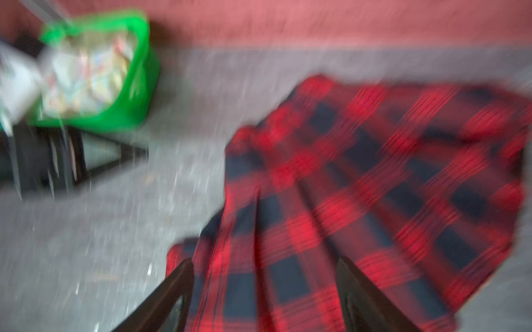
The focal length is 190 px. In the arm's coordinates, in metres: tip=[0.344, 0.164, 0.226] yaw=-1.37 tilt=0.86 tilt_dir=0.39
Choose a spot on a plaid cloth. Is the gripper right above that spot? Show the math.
Plaid cloth: pixel (375, 173)
Where the gripper would land: (287, 251)
Error right in the image ≈ 0.128 m
Error up in the image ≈ 0.094 m
Image right, in the arm's axes = (cos(yaw), sin(yaw)) = (cos(-1.37), sin(-1.37)) = (0.199, -0.980)
Image up, in the arm's axes = (-sin(yaw), cos(yaw)) = (0.980, 0.199)
Move = error right × image right + error up × image up = 0.128 × (0.199, -0.980) + 0.094 × (0.980, 0.199) = (0.118, -0.107) m
Goal = tip + move = (0.344, 0.164) + (0.118, -0.107) = (0.462, 0.057) m
Distance to move = √(0.118² + (-0.107)²) = 0.159 m
Lined up (within 0.02 m)? 0.159 ≥ 0.02, so no
